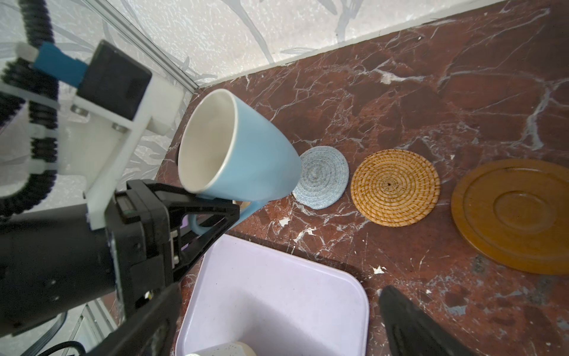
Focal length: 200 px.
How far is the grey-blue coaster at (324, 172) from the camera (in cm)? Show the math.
Physical span ≈ 10.6 cm
Opposite edges: (315, 209), (329, 146)
Span in pixels = √((329 - 315)² + (209 - 146)²) = 65 px
Distance from the camera = focal length · physical span / span in pixels = 200 · 10.6 / 65 = 32.6 cm
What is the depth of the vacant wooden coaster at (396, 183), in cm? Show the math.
Physical span ≈ 10.4 cm
Opposite edges: (384, 225), (406, 150)
Span in pixels = √((406 - 384)² + (225 - 150)²) = 78 px
Distance from the camera = focal length · physical span / span in pixels = 200 · 10.4 / 78 = 26.7 cm
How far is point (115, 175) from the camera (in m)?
0.12
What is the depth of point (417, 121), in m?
0.30
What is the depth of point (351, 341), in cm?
24.1
